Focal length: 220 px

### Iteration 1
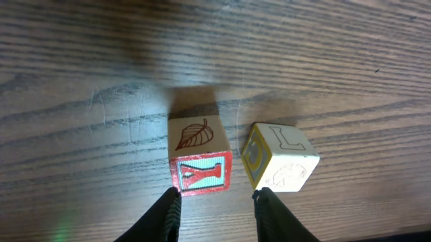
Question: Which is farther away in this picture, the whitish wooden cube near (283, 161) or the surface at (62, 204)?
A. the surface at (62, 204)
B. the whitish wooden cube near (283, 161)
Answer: A

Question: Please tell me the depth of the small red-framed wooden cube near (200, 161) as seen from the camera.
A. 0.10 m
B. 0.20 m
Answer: A


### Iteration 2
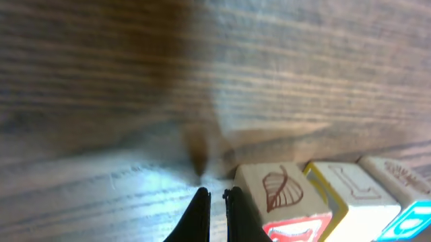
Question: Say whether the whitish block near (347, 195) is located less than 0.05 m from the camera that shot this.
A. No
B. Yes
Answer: A

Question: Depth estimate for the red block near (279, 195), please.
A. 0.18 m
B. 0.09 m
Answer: B

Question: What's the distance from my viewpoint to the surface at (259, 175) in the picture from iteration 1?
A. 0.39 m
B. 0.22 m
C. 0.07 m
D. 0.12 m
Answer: D

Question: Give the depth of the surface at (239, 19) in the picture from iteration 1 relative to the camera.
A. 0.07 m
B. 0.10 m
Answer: B

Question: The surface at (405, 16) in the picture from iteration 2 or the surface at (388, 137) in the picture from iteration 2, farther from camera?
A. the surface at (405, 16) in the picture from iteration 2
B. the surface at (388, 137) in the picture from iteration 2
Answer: B

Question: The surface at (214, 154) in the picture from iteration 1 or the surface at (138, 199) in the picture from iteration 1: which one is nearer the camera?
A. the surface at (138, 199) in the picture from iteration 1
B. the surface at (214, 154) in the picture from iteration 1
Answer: B

